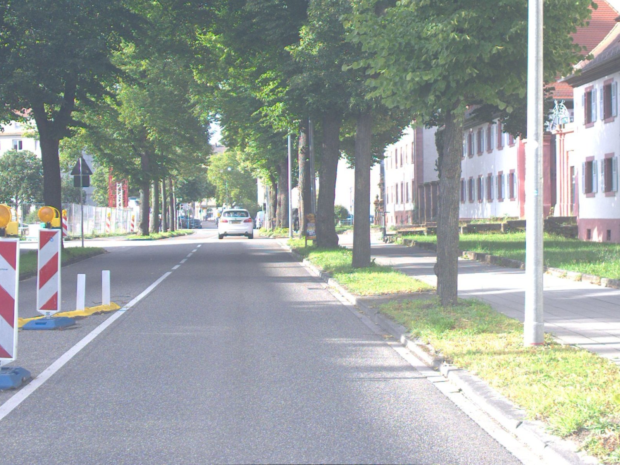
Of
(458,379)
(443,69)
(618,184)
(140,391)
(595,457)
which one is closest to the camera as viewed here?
(595,457)

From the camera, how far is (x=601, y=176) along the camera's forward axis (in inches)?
2256

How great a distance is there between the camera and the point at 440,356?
13226 millimetres

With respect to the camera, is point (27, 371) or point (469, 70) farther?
point (469, 70)

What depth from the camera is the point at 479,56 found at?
16.3 m

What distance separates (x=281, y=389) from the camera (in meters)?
11.2

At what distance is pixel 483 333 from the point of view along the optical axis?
14496mm

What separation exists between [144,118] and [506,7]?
5729 centimetres

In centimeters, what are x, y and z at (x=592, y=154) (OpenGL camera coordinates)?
(1244, 339, -5838)

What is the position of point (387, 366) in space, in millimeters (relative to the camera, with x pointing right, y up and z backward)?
(754, -1290, -12898)

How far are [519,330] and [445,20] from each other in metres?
4.53

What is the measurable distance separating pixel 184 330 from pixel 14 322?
16.6 feet

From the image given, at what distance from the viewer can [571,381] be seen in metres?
10.8

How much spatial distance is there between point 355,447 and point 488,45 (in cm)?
876

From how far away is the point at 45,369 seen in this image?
12.4 metres

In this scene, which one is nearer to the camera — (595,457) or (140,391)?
(595,457)

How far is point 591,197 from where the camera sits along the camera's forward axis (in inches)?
2305

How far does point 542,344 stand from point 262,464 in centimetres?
581

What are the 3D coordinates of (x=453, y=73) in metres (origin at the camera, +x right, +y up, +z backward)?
(1.83, 2.01, -16.86)

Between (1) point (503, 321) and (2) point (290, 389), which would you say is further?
(1) point (503, 321)

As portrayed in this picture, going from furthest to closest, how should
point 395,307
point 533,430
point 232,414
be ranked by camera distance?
point 395,307 → point 232,414 → point 533,430

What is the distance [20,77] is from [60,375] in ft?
55.4

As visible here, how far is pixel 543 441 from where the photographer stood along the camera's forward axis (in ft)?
28.3
